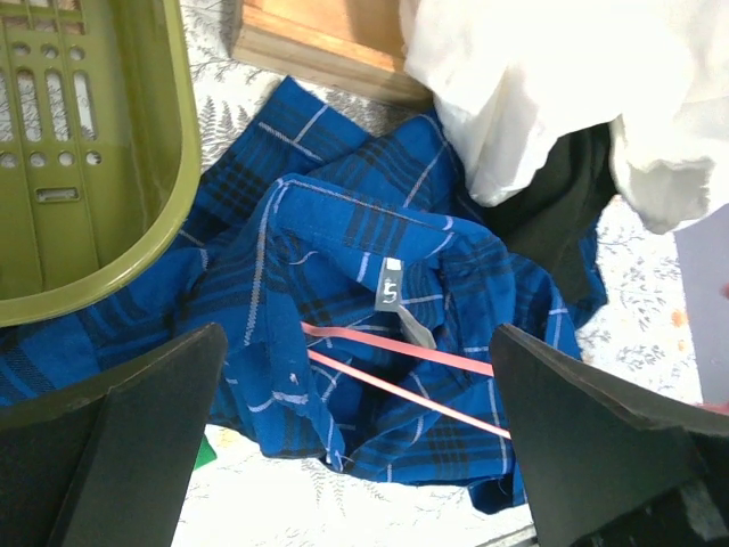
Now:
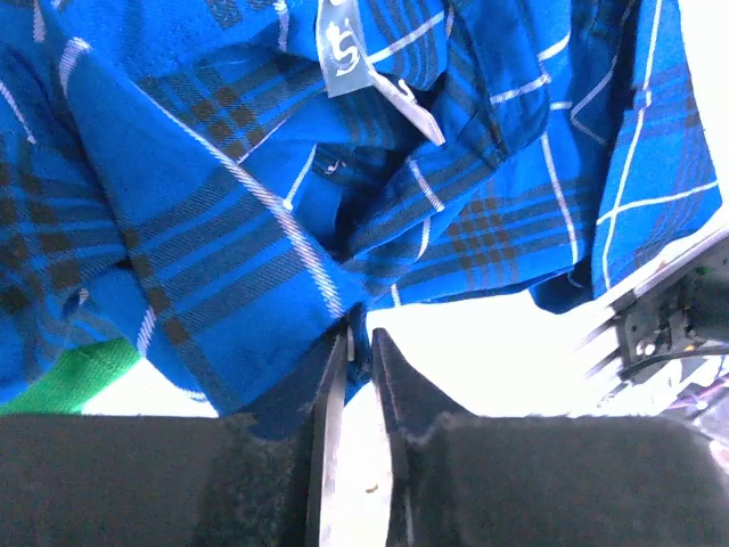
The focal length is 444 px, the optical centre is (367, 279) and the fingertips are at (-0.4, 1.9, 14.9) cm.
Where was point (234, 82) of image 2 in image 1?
[321, 298]
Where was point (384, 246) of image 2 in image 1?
[394, 431]
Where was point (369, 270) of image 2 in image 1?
[379, 448]
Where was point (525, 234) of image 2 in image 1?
[474, 445]
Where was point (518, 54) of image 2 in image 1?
[484, 329]
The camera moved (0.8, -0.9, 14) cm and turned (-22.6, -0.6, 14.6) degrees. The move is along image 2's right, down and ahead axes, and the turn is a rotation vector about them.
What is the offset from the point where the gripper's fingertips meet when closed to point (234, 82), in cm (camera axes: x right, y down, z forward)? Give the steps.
Match in image 1: (321, 298)
Lens distortion: small
With the camera's turn undone = (321, 298) rotated by (22.6, 0.6, -14.6) degrees = (306, 130)
Shift in x = 306 − 234 = 72 px
Pixels from centre = 306 − 367 = -61 px
Depth = (focal length × move right − pixels from centre × move ahead) / shift = (444 × 0.8 − (-61) × 14) / 72 = (355.2 − (-854)) / 72 = 1209.2 / 72 = 16.8 cm
Right of the camera = (x − centre x) × depth / focal length = (234 − 367) × 16.8 / 444 = -5.0 cm
Down from the camera = (y − centre y) × depth / focal length = (82 − 279) × 16.8 / 444 = -7.5 cm
From the fingertips = (right, down, depth) − fingertips = (-5.0, -7.5, 16.8) − (-0.4, 1.9, 14.9) = (-4.6, -9.4, 1.9) cm
Is that point where the fingertips would close? no
